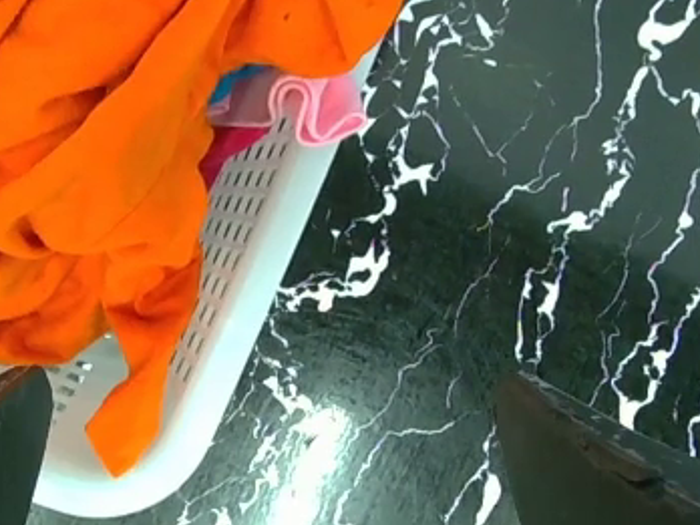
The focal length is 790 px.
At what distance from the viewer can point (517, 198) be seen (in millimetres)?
382

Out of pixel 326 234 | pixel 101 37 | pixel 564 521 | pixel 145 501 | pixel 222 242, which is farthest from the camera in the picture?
pixel 326 234

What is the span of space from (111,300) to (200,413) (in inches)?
2.01

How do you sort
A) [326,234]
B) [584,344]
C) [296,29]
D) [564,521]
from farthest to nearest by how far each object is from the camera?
1. [584,344]
2. [326,234]
3. [296,29]
4. [564,521]

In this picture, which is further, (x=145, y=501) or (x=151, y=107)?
(x=145, y=501)

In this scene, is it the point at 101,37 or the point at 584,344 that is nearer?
the point at 101,37

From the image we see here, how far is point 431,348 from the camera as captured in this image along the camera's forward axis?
1.227ft

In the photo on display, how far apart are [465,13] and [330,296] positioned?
14.7 centimetres

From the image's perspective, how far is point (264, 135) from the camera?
0.28m

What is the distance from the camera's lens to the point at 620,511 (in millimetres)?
100

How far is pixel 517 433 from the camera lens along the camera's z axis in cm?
14.1

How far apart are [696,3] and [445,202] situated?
0.525 feet

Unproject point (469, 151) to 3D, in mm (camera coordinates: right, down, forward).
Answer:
(55, -52, 377)

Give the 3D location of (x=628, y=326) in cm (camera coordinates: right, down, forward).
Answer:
(13.5, 3.2, 39.4)

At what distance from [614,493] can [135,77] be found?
0.14 m

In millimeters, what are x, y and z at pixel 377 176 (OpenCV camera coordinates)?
(12, -40, 368)

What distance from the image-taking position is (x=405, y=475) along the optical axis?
37.2 centimetres

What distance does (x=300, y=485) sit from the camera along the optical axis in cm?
36.2

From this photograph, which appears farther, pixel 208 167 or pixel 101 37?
pixel 208 167

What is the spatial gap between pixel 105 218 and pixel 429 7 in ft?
0.71

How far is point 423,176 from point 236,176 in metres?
0.11

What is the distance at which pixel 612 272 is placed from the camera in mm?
392

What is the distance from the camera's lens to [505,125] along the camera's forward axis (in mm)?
380
